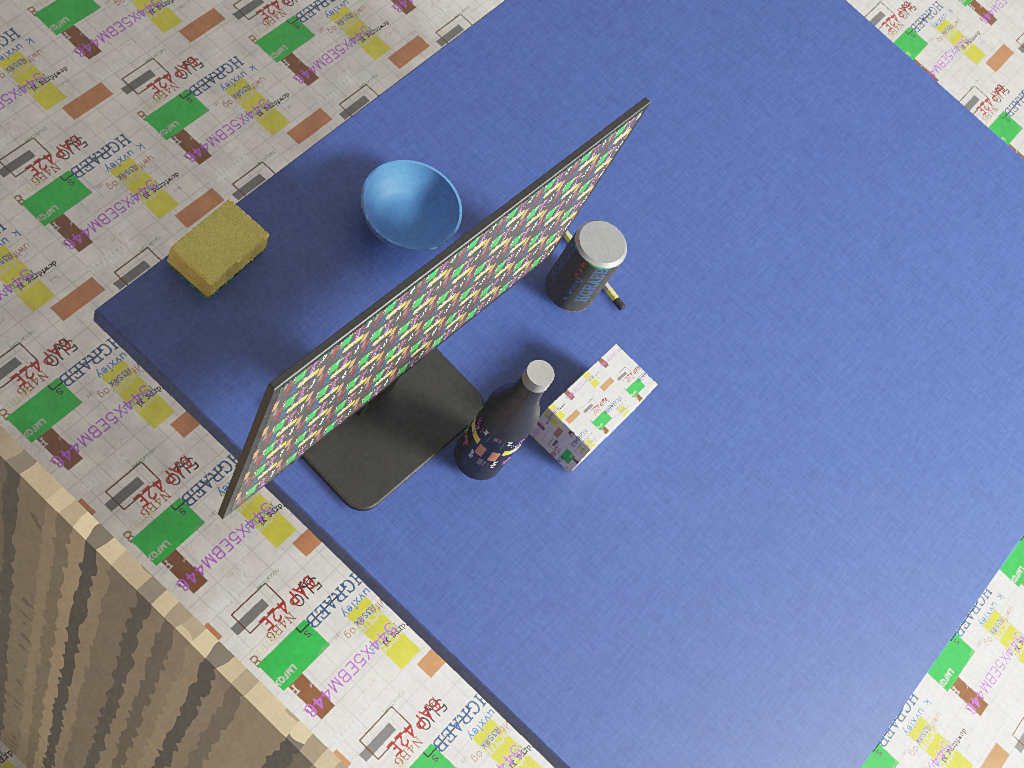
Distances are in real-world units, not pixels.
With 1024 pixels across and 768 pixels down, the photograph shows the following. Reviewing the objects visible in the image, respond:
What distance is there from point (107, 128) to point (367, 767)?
50.54 inches

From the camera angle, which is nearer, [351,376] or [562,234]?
[351,376]

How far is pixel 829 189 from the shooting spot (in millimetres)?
2139

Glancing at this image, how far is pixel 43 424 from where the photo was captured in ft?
8.60

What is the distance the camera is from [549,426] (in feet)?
5.88

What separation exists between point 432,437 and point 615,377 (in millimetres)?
227

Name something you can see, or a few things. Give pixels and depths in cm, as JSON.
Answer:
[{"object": "sponge", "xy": [217, 249], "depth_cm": 176.6}, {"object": "bottle", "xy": [503, 423], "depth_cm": 166.0}]

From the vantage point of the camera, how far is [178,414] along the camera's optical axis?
106.37 inches

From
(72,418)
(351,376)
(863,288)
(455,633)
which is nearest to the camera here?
(351,376)

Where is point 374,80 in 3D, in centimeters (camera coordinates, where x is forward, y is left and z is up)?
(313.4, 28.0, 61.9)

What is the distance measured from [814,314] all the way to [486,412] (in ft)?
1.89

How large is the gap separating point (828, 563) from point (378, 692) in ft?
3.25

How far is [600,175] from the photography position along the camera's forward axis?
166.2 cm

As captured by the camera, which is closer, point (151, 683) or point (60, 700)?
point (151, 683)

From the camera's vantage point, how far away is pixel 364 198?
186.5 centimetres

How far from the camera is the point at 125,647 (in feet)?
5.09

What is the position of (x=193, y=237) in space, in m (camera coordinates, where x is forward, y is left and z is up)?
(1.764, 0.365, 0.168)

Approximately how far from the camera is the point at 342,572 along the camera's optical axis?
2.67 metres
